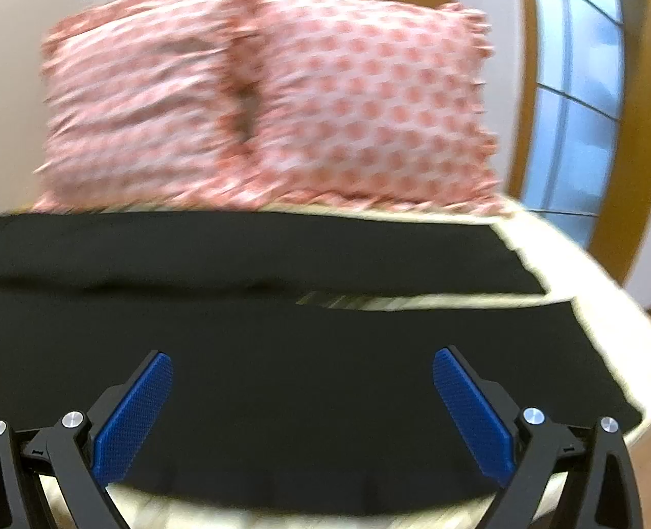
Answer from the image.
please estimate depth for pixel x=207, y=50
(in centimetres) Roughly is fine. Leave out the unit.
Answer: 41
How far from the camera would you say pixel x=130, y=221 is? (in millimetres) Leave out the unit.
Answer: 394
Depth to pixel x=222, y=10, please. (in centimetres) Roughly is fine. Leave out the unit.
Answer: 39
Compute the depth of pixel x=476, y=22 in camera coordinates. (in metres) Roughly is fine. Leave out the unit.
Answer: 0.44
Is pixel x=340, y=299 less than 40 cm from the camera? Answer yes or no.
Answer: yes
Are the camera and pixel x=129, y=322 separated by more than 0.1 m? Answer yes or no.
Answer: yes
